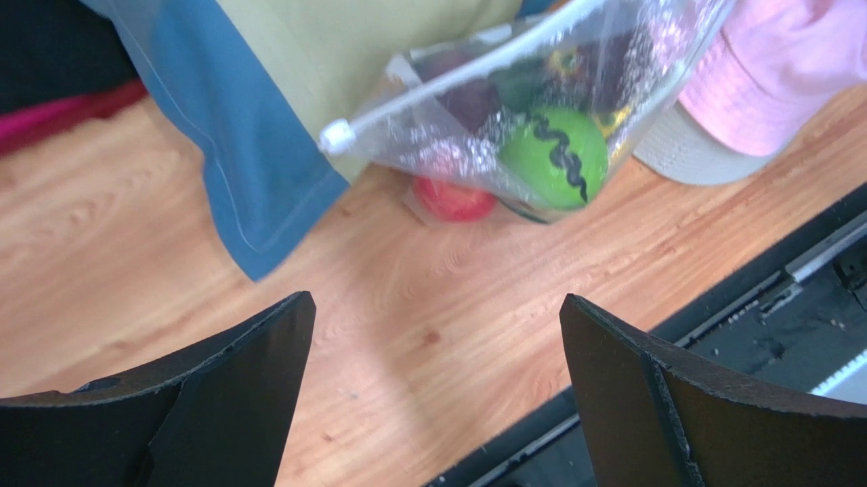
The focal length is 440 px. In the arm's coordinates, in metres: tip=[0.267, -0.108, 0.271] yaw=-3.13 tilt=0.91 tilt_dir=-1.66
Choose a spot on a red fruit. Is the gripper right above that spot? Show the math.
Red fruit: at (456, 203)
Where the gripper would land: (403, 276)
Gap right in the image ≈ 0.036 m
Gap up in the image ≈ 0.059 m
Image right, in the arm's axes = (cos(yaw), sin(yaw)) = (cos(-3.13), sin(-3.13)) = (-1.000, -0.012)
Image up, in the arm's axes = (-sin(yaw), cos(yaw)) = (0.012, -1.000)
Move = gap right × image right + gap up × image up = 0.036 × (-1.000, -0.012) + 0.059 × (0.012, -1.000) = (-0.035, -0.059) m
Target = tip + move = (0.267, -0.108) + (-0.035, -0.059) = (0.232, -0.167) m
Distance to move = √((-0.035)² + (-0.059)²) = 0.069 m
Lined up (within 0.02 m)? 0.069 ≥ 0.02, so no
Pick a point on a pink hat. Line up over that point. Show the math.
Pink hat: at (784, 58)
Where the gripper would land: (403, 276)
Gap right in the image ≈ 0.281 m
Gap up in the image ≈ 0.172 m
Image right, in the arm's axes = (cos(yaw), sin(yaw)) = (cos(-3.13), sin(-3.13)) = (-1.000, -0.012)
Image up, in the arm's axes = (-sin(yaw), cos(yaw)) = (0.012, -1.000)
Move = gap right × image right + gap up × image up = 0.281 × (-1.000, -0.012) + 0.172 × (0.012, -1.000) = (-0.279, -0.175) m
Target = tip + move = (0.267, -0.108) + (-0.279, -0.175) = (-0.012, -0.283) m
Distance to move = √((-0.279)² + (-0.175)²) = 0.329 m
Lined up to begin with (within 0.02 m)? 0.329 ≥ 0.02, so no
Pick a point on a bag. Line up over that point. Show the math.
Bag: at (510, 112)
Where the gripper would land: (403, 276)
Gap right in the image ≈ 0.055 m
Gap up in the image ≈ 0.104 m
Image right, in the arm's axes = (cos(yaw), sin(yaw)) = (cos(-3.13), sin(-3.13)) = (-1.000, -0.012)
Image up, in the arm's axes = (-sin(yaw), cos(yaw)) = (0.012, -1.000)
Move = gap right × image right + gap up × image up = 0.055 × (-1.000, -0.012) + 0.104 × (0.012, -1.000) = (-0.054, -0.105) m
Target = tip + move = (0.267, -0.108) + (-0.054, -0.105) = (0.213, -0.213) m
Distance to move = √((-0.054)² + (-0.105)²) = 0.118 m
Lined up to begin with (within 0.02 m)? 0.118 ≥ 0.02, so no
